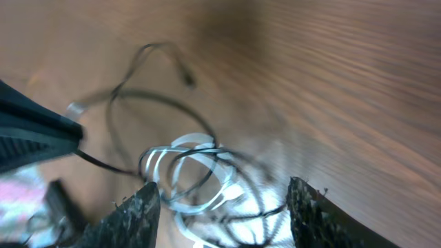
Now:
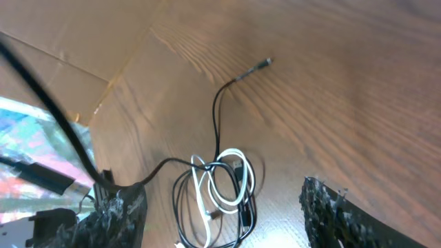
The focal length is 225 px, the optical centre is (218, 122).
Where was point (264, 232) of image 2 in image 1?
[240, 202]
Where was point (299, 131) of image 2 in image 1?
[255, 88]
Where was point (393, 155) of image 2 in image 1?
[353, 92]
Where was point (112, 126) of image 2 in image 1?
hidden
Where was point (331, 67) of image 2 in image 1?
[276, 10]
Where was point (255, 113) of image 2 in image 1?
[205, 78]
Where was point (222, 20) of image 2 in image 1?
out of view
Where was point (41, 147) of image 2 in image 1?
out of view
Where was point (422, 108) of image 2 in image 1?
[372, 37]
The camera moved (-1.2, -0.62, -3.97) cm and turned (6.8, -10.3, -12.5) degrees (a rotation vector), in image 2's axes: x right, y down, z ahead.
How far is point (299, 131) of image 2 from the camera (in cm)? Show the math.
Match in image 1: (255, 88)
Lens distortion: small
Without the rotation = (255, 88) rotated by (-6.8, 10.3, 12.5) degrees = (301, 127)
Shift in y = 127 - 131 = -4 px, too small to triangulate
Estimated depth ~ 32.0 cm
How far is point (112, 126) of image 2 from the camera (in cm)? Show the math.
Match in image 1: hidden, so can't triangulate
Estimated depth ~ 74.2 cm
